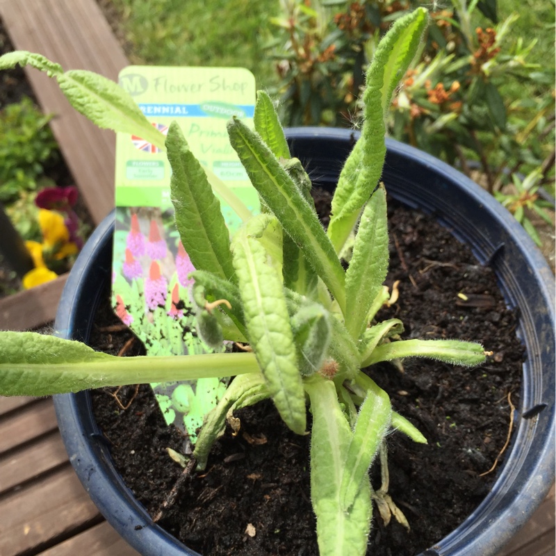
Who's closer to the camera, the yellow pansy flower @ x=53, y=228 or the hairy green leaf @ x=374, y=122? the hairy green leaf
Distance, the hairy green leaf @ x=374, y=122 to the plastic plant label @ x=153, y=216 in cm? 13.1 centimeters
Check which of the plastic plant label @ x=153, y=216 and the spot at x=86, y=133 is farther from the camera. the spot at x=86, y=133
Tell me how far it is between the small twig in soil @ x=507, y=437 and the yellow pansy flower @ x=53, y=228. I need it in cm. 32.7 centimeters
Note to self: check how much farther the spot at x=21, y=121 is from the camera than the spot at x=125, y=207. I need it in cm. 20.8 centimeters
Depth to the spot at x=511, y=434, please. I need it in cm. 37.2 centimeters
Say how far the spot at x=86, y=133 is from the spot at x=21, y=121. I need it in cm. 9.0 centimeters
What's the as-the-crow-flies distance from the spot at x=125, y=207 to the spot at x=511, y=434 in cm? 21.4 centimeters
